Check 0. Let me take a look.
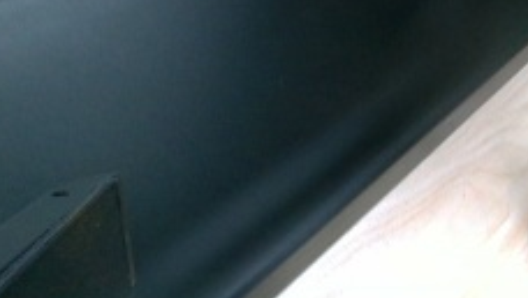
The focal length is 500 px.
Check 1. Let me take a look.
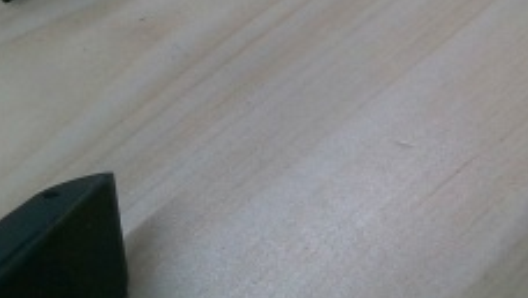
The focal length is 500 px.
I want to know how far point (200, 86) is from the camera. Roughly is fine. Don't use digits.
one hundred fifty-eight millimetres
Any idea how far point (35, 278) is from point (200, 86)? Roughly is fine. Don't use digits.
ninety-three millimetres
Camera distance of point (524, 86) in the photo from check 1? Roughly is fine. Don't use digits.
one hundred forty-four millimetres
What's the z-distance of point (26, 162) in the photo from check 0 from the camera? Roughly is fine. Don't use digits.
one hundred ninety-six millimetres
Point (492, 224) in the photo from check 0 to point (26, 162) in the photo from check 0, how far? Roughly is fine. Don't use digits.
one hundred ninety millimetres
